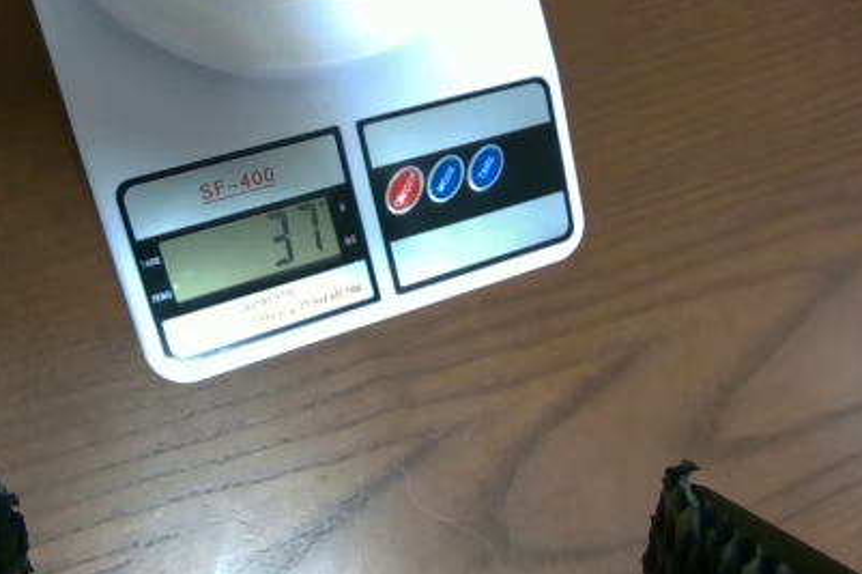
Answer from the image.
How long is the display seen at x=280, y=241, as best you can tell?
5.1 centimeters.
